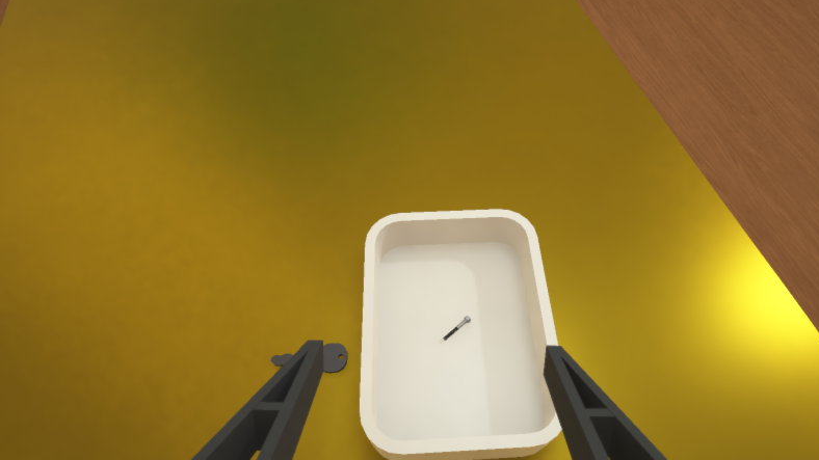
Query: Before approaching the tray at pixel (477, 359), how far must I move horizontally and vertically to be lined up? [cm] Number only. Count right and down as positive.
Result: [+3.1, +13.0]
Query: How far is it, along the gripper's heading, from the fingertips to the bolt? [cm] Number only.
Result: 21.8
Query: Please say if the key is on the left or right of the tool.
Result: left
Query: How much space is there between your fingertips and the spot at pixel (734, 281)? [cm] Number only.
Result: 36.1
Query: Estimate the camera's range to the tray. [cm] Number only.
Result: 35.9
